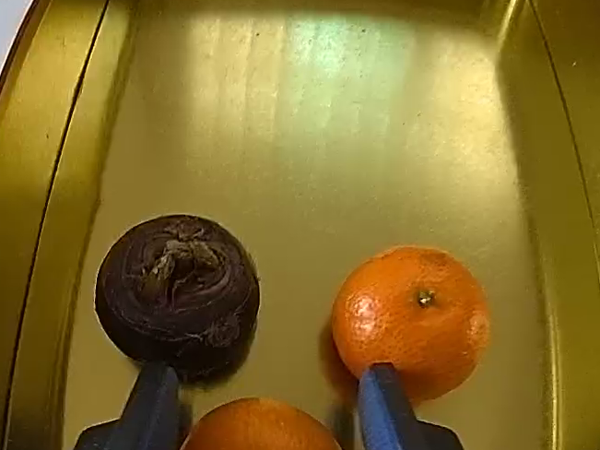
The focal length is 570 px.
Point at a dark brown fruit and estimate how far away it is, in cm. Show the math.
Pixel: (173, 287)
Opposite edges: (101, 262), (254, 322)
Size in the image = √((254 − 101)² + (322 − 262)²) = 164 px
Actual size ≈ 3.9 cm
Distance from the camera = focal length × actual size / size in the image = 570 × 3.9 / 164 = 13.6 cm
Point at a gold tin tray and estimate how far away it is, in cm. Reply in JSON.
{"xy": [337, 53], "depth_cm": 19.4}
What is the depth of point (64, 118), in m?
0.169
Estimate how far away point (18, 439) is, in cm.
13.2
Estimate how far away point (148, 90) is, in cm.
18.3
